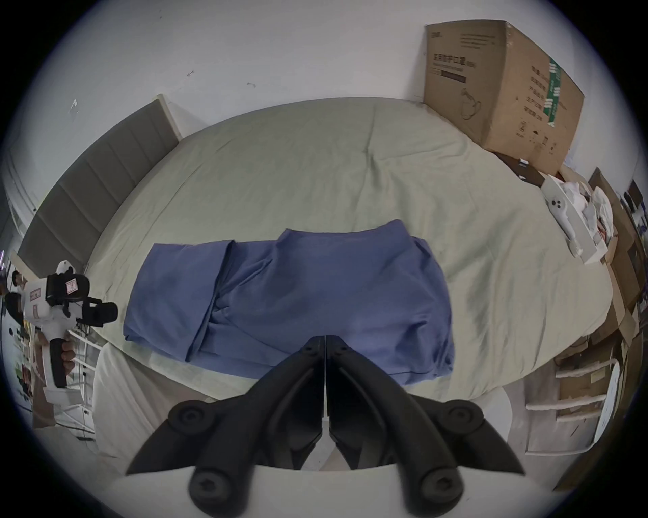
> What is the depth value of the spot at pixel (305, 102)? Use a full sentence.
By my estimate, the spot at pixel (305, 102) is 74.5 cm from the camera.
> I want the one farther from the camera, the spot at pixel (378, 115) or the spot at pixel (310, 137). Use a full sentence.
Seen from the camera, of the spot at pixel (378, 115) and the spot at pixel (310, 137) the further one is the spot at pixel (378, 115).
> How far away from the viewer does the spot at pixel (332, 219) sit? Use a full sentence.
In camera coordinates, the spot at pixel (332, 219) has a depth of 27.4 cm.
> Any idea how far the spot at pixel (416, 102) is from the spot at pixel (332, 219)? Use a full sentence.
The real-world distance between the spot at pixel (416, 102) and the spot at pixel (332, 219) is approximately 101.5 cm.
